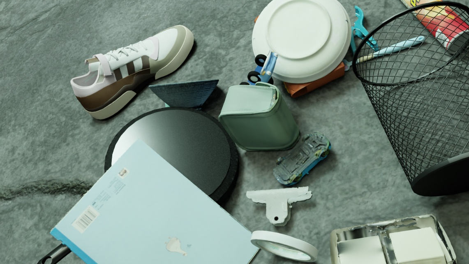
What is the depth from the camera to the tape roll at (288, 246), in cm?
51.6
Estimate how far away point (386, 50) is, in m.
0.687
